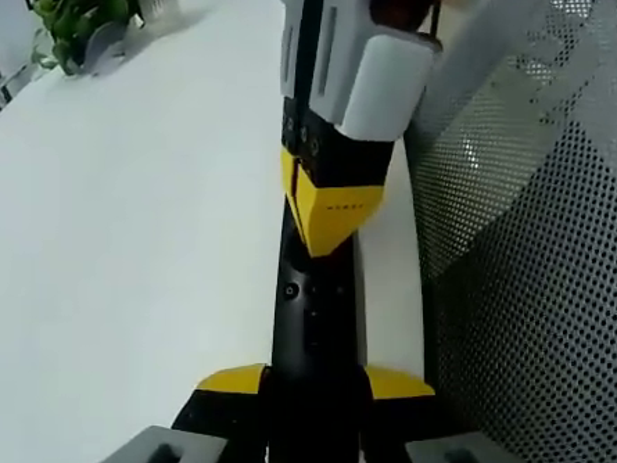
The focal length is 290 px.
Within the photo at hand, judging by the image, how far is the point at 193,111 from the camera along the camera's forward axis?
0.24 m

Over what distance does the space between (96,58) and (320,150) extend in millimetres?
549

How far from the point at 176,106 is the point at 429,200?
24.9 centimetres

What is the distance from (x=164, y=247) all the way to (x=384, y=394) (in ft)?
0.48

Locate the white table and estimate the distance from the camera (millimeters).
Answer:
(136, 225), 178 millimeters

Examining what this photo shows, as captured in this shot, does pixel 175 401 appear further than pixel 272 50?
No

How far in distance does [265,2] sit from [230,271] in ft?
1.98

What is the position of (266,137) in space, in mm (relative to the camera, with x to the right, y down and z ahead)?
(-32, -71, 215)

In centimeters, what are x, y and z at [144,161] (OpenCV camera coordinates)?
(-13.7, -5.6, 21.3)

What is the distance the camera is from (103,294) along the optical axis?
0.15 metres

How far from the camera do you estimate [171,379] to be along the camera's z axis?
0.408 feet

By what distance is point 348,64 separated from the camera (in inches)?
2.48

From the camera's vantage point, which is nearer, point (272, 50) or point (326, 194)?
point (326, 194)

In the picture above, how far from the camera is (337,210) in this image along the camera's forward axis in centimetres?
10.6

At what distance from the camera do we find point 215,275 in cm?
15.6

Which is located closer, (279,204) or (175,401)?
(175,401)

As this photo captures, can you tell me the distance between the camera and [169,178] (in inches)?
7.85

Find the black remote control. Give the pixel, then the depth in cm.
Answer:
(314, 351), 11.0 cm

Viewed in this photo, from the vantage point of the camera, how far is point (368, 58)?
0.06 meters
